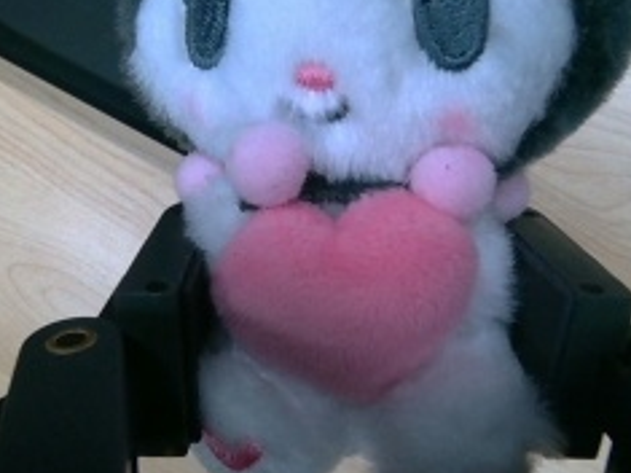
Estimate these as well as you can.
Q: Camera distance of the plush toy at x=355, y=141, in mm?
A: About 75 mm.
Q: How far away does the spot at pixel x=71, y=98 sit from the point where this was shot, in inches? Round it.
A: Close to 10 in.
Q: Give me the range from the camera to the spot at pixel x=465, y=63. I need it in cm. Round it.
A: Maybe 7 cm.
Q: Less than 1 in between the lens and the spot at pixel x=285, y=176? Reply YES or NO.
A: NO.
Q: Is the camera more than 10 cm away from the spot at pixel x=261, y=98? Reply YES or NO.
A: NO.
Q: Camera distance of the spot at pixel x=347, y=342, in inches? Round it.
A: Roughly 3 in.
